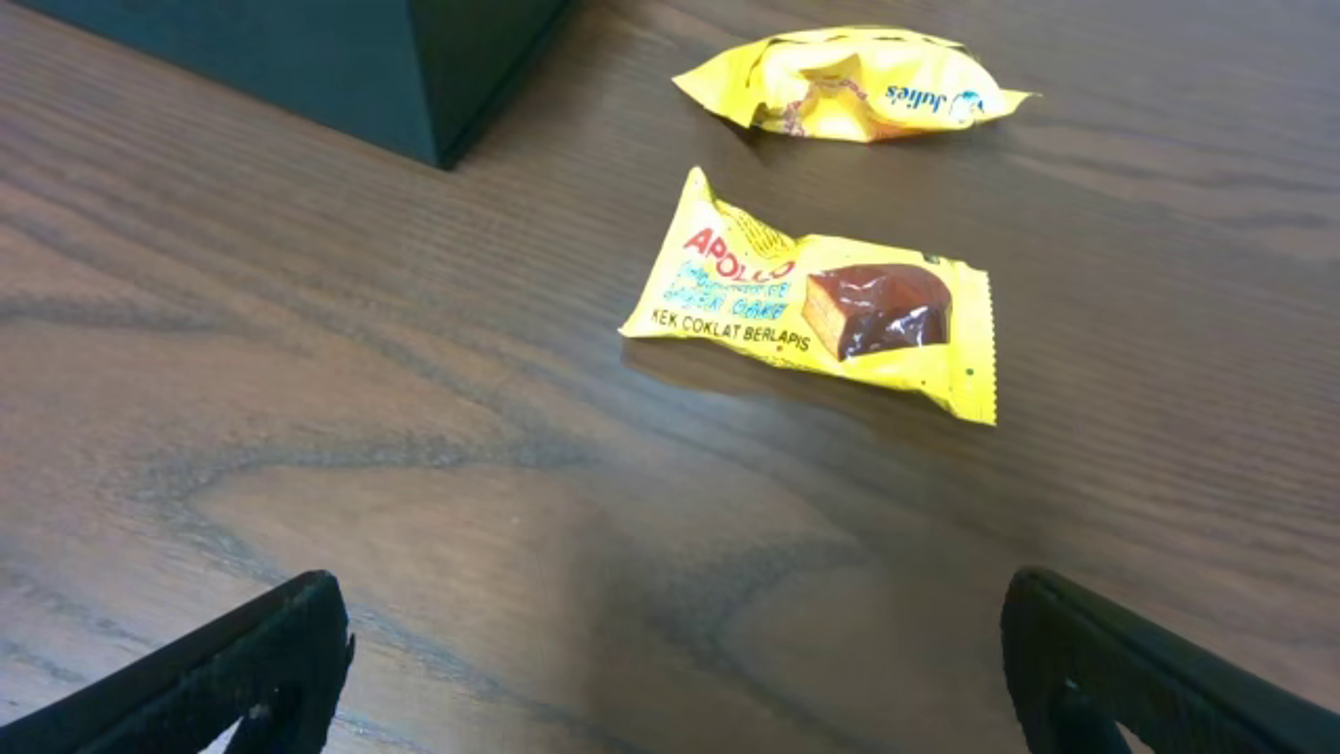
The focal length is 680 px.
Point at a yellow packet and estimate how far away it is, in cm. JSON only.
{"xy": [867, 313], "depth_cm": 19.5}
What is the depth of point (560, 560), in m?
0.175
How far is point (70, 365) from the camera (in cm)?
18.1
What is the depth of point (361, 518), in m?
0.173
